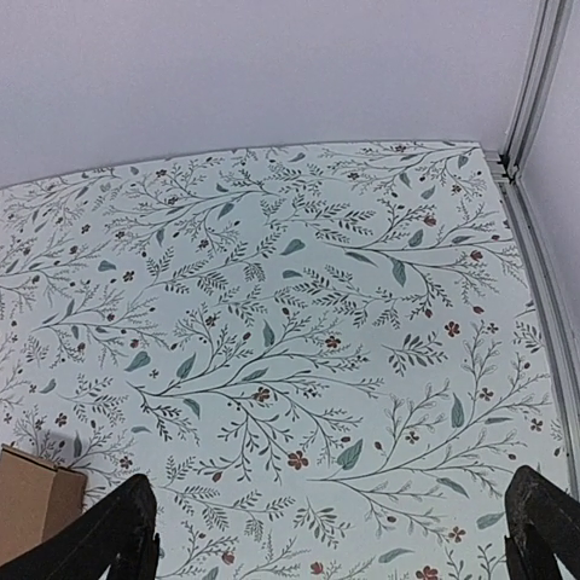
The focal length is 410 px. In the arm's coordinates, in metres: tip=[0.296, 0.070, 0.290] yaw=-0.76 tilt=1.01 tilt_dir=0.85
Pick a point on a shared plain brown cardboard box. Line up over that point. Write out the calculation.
Shared plain brown cardboard box: at (38, 496)
Going straight down, the gripper lands at: (350, 516)
Error right in the picture ≈ -0.296 m
Error up in the picture ≈ -0.011 m (as if seen from straight overhead; perspective puts the point's pixel above the landing spot)
Picture right, in the arm's axes = (cos(yaw), sin(yaw)) = (cos(-0.76), sin(-0.76)) = (0.725, -0.689)
Picture up, in the arm's axes = (-sin(yaw), cos(yaw)) = (0.689, 0.725)
Move = error right · picture right + error up · picture up = -0.296 · (0.725, -0.689) + (-0.011) · (0.689, 0.725) = (-0.222, 0.196) m
New position = tip + move = (0.296, 0.070) + (-0.222, 0.196) = (0.074, 0.266) m
Length of the move = √((-0.222)² + 0.196²) = 0.296 m
Lined up before moving (within 0.02 m)? 0.296 ≥ 0.02, so no
